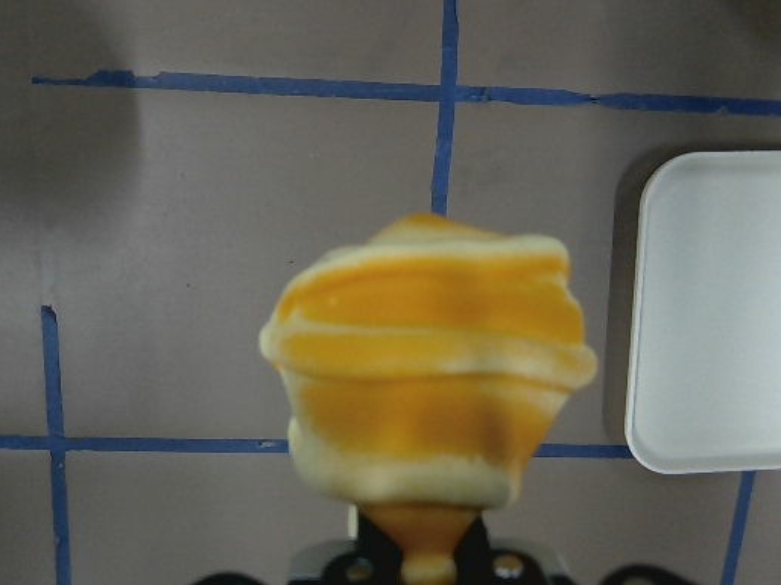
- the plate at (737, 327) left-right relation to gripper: Right
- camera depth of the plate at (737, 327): 18.6 inches
